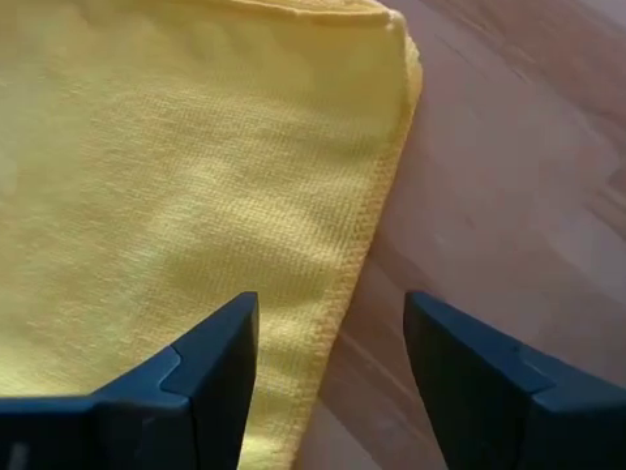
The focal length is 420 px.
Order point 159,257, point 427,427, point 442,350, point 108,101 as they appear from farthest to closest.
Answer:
point 108,101, point 159,257, point 427,427, point 442,350

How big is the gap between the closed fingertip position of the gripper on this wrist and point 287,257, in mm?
41

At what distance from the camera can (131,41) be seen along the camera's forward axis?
179 millimetres

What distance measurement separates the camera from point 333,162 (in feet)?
0.507

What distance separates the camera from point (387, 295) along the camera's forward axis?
0.469ft

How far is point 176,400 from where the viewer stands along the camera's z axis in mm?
56

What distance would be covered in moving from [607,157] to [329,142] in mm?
93

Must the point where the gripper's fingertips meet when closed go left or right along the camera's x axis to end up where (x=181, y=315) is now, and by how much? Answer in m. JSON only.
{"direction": "left", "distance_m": 0.052}

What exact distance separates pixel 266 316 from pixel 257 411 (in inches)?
1.21

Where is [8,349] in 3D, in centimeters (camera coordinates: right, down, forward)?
(-11.7, 4.4, 15.5)

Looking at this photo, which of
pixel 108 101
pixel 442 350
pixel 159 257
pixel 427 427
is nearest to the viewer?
pixel 442 350

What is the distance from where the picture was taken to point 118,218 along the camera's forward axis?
0.528 ft

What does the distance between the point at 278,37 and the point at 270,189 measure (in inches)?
2.52

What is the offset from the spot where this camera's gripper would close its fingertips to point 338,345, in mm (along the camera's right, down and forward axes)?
(3, 18, 32)

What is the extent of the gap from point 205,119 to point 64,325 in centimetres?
9.5

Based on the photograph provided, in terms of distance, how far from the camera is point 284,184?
0.155 meters

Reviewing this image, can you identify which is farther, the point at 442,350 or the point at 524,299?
the point at 524,299

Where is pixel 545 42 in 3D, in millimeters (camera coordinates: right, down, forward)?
(84, -70, 157)

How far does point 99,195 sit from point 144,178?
2.0cm

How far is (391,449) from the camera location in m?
0.131

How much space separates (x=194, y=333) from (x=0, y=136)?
6.44 inches

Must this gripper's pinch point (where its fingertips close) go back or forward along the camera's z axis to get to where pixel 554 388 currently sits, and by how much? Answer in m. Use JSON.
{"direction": "back", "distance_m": 0.048}

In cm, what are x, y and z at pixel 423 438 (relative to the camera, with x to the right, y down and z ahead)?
(3.4, 6.2, 13.1)

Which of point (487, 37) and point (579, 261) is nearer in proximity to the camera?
point (579, 261)

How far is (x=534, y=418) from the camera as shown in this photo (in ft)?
0.194

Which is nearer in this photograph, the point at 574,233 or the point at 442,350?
the point at 442,350

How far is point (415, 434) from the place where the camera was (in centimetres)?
13.2
